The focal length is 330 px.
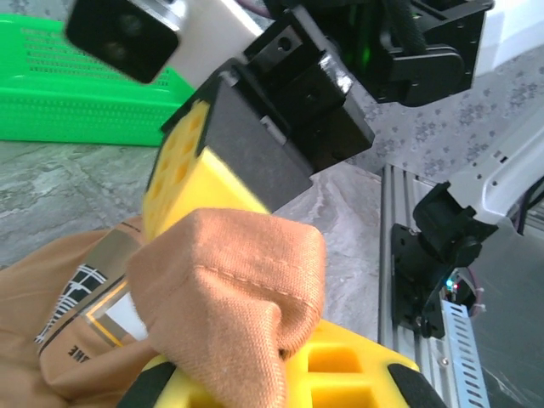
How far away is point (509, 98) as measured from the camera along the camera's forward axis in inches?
24.18

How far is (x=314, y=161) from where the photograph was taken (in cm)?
16.1

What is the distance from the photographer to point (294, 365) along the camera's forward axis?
0.06 metres

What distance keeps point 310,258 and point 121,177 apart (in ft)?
1.56

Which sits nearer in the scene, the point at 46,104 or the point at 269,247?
the point at 269,247

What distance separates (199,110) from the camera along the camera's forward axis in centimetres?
13.3

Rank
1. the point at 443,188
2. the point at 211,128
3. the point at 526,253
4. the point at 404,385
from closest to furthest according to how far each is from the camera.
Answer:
the point at 404,385 → the point at 211,128 → the point at 443,188 → the point at 526,253

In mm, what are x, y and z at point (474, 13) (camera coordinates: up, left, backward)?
(117, -121, -201)

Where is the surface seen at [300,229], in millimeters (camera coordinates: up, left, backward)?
(-5, -5, -72)

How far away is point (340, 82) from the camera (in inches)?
5.49

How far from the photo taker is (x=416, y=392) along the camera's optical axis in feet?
0.18

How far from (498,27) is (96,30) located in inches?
9.30

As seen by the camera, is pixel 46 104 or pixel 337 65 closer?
pixel 337 65

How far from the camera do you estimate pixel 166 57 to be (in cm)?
14.5

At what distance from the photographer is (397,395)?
0.177 feet

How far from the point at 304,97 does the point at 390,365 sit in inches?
4.45

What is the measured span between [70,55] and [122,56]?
596 millimetres
